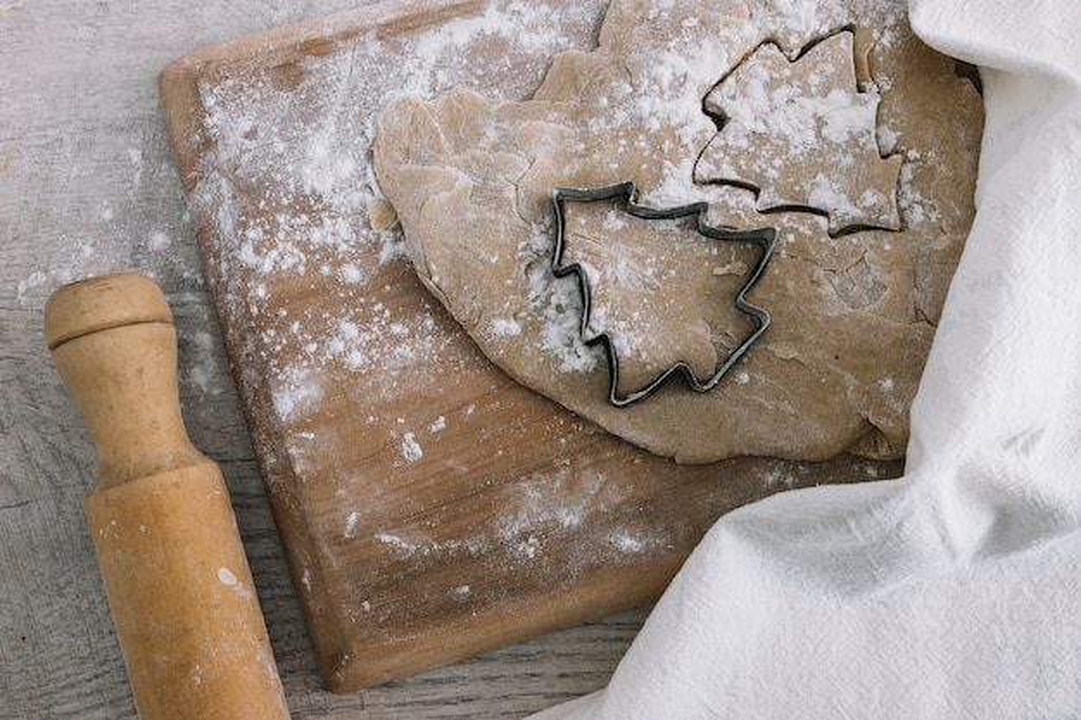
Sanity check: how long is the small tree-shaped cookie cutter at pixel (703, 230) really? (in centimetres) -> The object referred to as the small tree-shaped cookie cutter at pixel (703, 230) is roughly 8.3 centimeters long.
